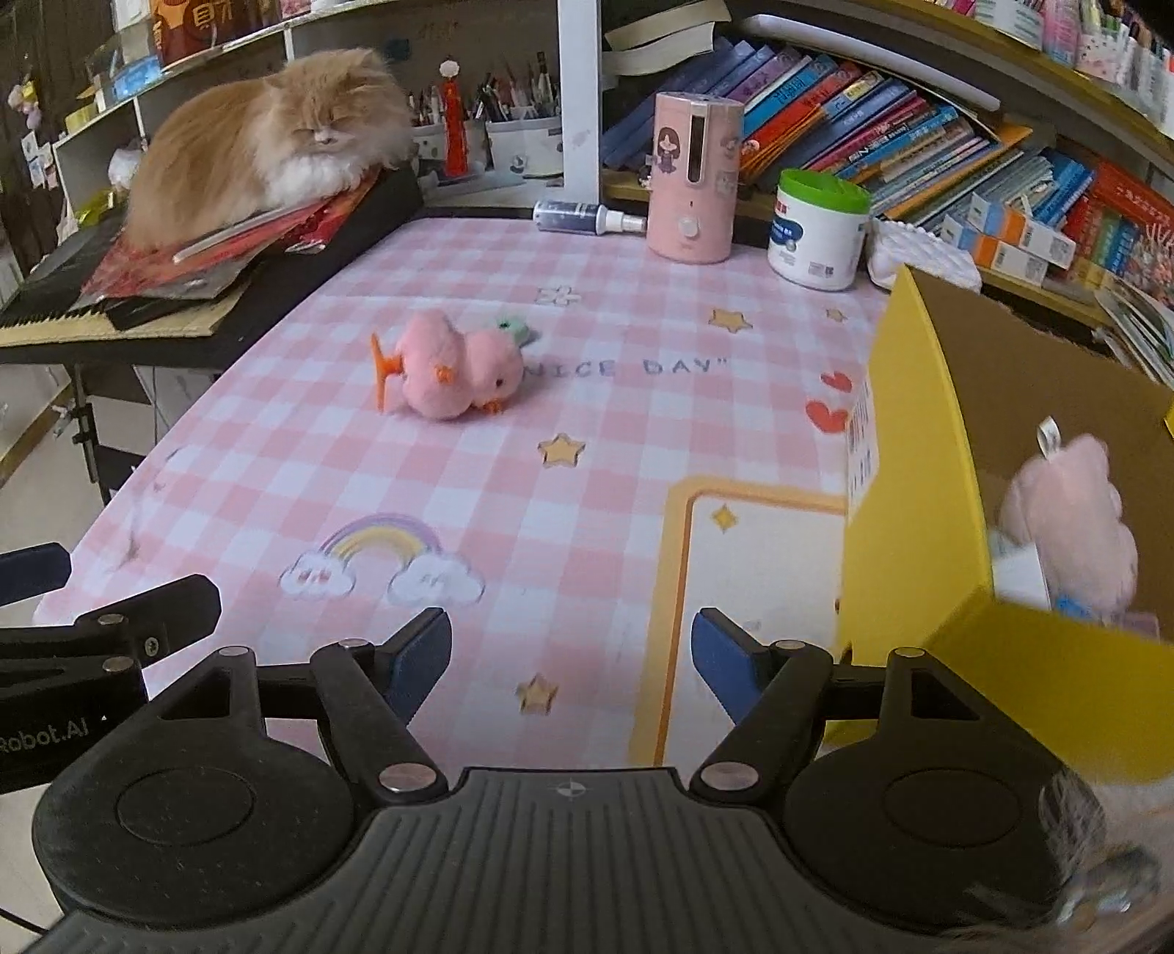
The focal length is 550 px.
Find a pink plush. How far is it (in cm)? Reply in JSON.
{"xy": [450, 372], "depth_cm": 29.2}
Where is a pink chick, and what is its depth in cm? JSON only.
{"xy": [491, 352], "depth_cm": 30.6}
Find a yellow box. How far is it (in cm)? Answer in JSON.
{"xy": [919, 558], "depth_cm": 15.1}
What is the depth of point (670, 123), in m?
0.40
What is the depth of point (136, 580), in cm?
24.1
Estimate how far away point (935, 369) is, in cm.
17.0
